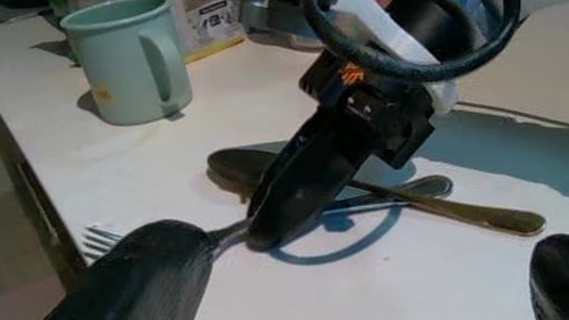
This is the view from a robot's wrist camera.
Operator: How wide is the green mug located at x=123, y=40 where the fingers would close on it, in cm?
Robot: Around 7.6 cm, I'd say.
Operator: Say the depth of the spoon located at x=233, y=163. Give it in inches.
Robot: Depth: 12.0 in.
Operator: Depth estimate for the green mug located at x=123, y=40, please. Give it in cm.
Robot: It's about 36.0 cm away.
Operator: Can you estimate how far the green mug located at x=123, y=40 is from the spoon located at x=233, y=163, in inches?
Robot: Roughly 5.5 in.
